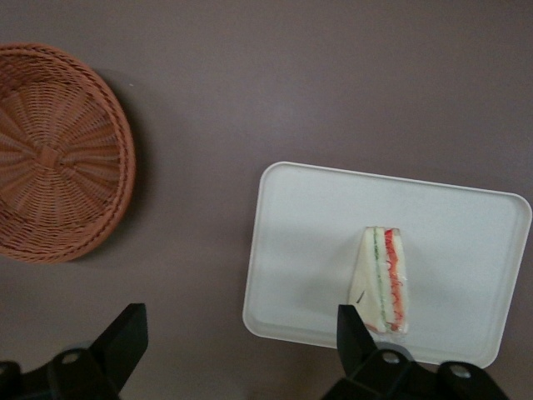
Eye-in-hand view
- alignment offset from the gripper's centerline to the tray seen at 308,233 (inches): right by 2.8 / down by 1.6
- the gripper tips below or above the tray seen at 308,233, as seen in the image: below
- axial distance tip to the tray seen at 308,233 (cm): 30.5
